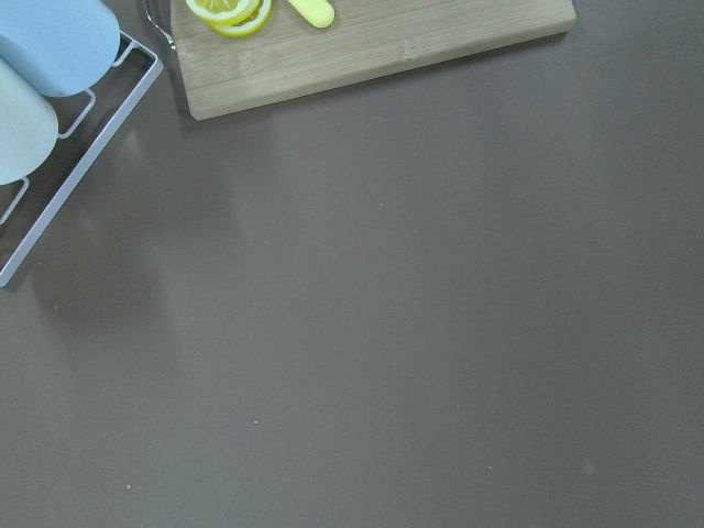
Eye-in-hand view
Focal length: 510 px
Where along the depth axis is pixel (x=596, y=285), counting from the camera?
=> 16.4 in
If I'm looking through this camera, how far away is pixel (x=463, y=52)?
=> 16.8 in
Give me the range from the camera to pixel (x=23, y=448).
=> 15.7 in
Tell me the distance between pixel (x=407, y=200) and pixel (x=596, y=285).
=> 6.7 in
Can you tell how far pixel (x=589, y=259) is from the camera?
=> 16.5 in
What depth does the camera see pixel (x=407, y=200) at?
=> 16.6 in
